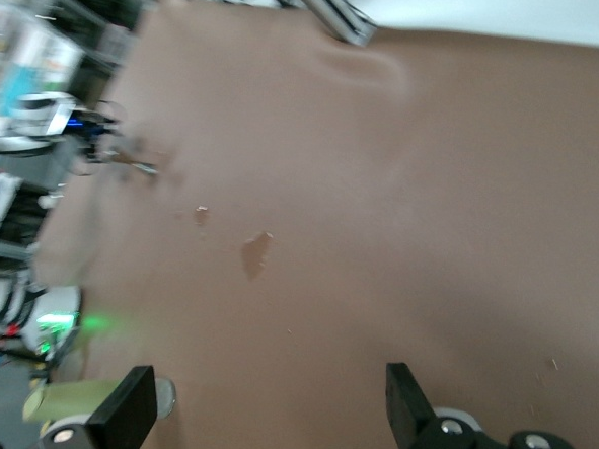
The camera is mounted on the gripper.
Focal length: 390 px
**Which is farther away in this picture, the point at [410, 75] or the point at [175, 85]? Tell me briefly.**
The point at [175, 85], it's more distant.

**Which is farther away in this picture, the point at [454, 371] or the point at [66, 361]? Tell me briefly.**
The point at [66, 361], it's more distant.

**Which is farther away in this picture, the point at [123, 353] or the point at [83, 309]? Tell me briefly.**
The point at [83, 309], it's more distant.

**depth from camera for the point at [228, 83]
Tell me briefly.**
Maybe 93.8 cm.

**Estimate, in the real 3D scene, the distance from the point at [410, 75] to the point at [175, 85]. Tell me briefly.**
Straight line: 79.2 cm.

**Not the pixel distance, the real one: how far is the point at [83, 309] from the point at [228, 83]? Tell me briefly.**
Best guess: 77.4 cm.

